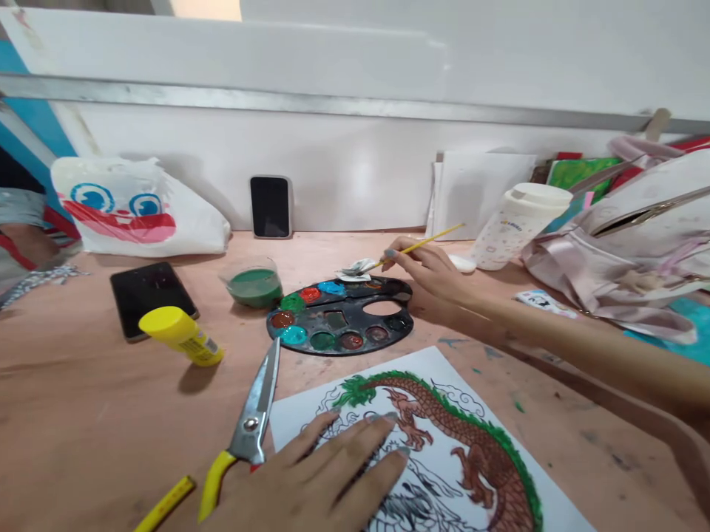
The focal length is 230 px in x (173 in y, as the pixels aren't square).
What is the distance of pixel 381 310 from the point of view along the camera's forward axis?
33.3 centimetres

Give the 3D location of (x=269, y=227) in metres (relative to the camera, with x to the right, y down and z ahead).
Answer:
(-0.171, -0.104, 0.462)

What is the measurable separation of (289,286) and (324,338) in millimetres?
127

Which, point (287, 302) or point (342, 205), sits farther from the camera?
point (342, 205)

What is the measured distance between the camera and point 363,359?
27.4 cm

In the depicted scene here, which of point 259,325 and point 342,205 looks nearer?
point 259,325

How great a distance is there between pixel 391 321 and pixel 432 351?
66 millimetres

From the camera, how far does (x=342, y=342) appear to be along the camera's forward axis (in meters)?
0.286

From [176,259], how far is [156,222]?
0.329 feet

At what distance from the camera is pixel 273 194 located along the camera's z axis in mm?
438

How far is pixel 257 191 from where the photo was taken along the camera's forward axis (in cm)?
43.5

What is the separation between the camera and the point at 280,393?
0.235m

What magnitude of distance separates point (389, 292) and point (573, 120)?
0.565m

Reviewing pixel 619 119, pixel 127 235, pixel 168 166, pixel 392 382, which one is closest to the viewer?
pixel 392 382

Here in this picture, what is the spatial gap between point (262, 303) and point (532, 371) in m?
0.349

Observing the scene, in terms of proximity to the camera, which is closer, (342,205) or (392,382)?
(392,382)

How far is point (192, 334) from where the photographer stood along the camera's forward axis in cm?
20.2

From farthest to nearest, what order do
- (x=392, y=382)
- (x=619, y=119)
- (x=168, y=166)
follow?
1. (x=619, y=119)
2. (x=168, y=166)
3. (x=392, y=382)

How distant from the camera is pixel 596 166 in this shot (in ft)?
1.690

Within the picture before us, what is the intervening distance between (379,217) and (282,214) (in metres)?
0.204

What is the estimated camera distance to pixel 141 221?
332 millimetres

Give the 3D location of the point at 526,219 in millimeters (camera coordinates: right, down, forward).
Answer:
(246, -89, 344)

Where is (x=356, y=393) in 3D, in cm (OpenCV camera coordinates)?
(0.2, 17.4, 24.2)
